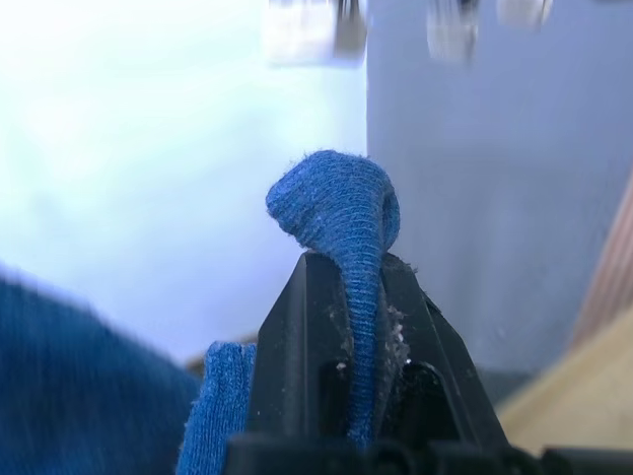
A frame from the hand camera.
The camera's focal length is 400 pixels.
From this vantage point, how far off is the blue sock at x=338, y=211? Tell me briefly.
Answer:
The blue sock at x=338, y=211 has a depth from the camera of 85 millimeters.
From this vantage point, how far off is the surface at x=320, y=184? Tell me briefly.
Answer:
The surface at x=320, y=184 has a depth from the camera of 91 millimeters.
From this vantage point, how far off is the surface at x=416, y=434? Tell me briefly.
Answer:
The surface at x=416, y=434 has a depth from the camera of 63 millimeters.
